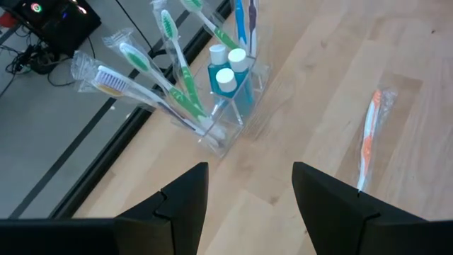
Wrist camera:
What movement along the gripper's own three axes takes its tips to the slim toothbrush near (x=170, y=29)? Answer in a sentence.
Answer: I'd say 7.5 cm to the left, 7.4 cm up and 18.3 cm forward.
